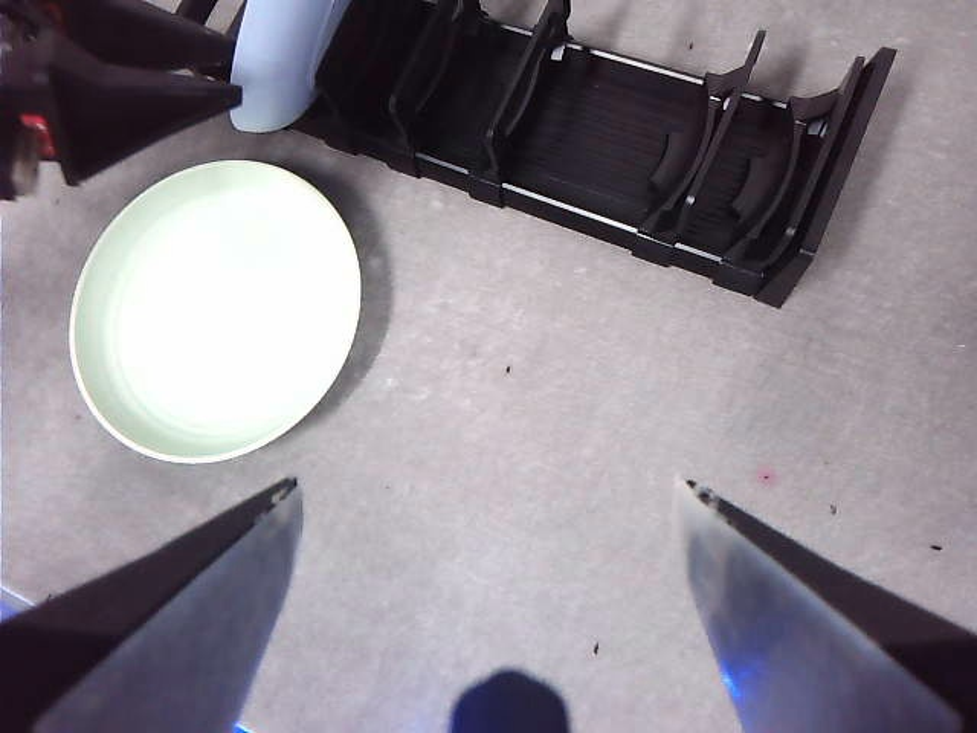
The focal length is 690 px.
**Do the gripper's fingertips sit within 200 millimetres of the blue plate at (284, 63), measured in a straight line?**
No

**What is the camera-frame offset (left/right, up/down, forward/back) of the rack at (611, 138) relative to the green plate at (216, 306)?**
261 millimetres to the right, 103 millimetres up, 31 millimetres back

